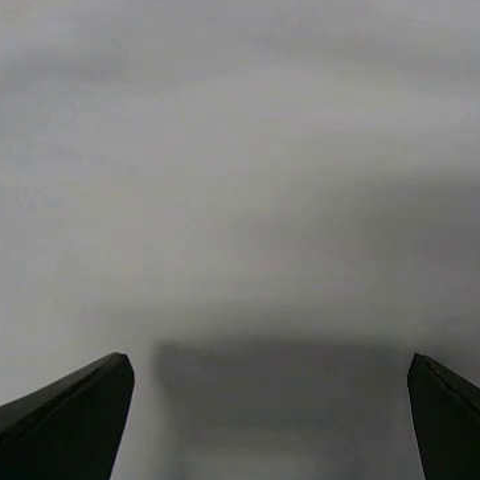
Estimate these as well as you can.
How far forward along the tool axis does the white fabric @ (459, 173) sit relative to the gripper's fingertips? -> ~1.4 inches
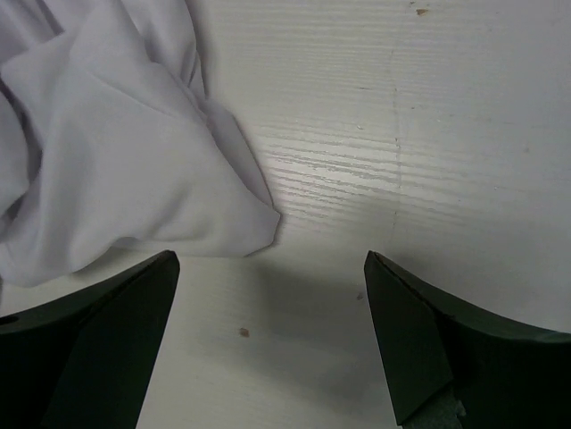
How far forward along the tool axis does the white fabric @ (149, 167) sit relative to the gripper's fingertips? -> ~1.8 inches
